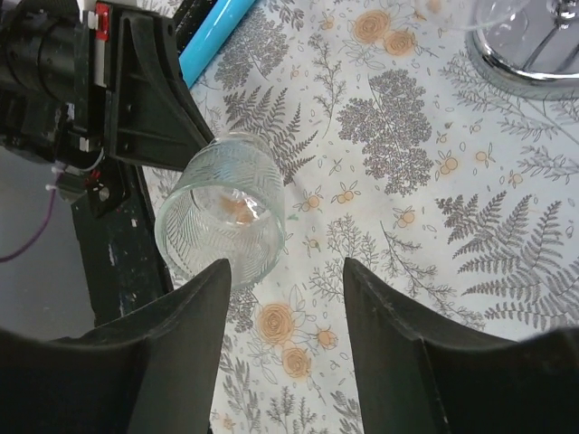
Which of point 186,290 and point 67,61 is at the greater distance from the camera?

point 67,61

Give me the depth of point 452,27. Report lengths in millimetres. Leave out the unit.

338

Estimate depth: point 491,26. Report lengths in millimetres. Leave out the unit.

303

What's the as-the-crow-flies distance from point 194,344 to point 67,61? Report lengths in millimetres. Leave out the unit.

236

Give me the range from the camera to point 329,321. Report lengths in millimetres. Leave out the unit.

330

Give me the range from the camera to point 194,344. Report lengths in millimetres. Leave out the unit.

92

